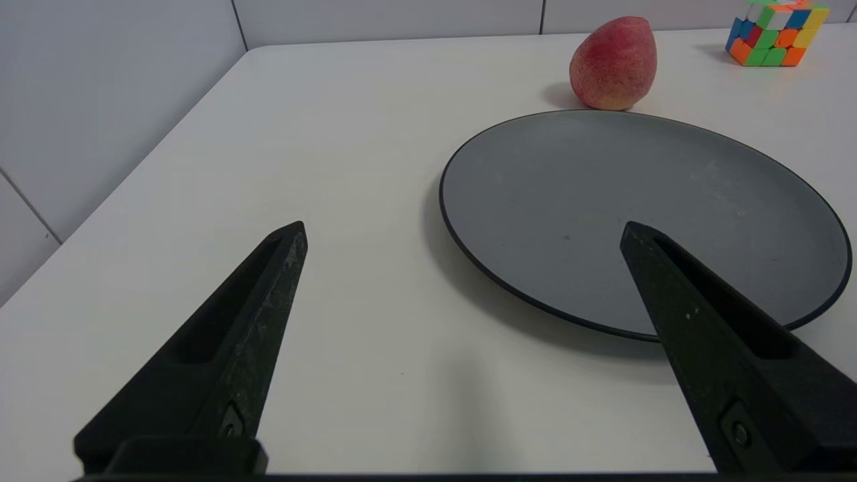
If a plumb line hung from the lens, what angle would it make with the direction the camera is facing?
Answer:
48°
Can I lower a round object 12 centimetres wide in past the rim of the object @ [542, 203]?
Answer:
Yes
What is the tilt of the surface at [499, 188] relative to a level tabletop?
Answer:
11°
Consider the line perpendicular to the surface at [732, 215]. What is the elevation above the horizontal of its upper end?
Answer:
80°
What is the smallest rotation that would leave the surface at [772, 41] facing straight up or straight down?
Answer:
88°
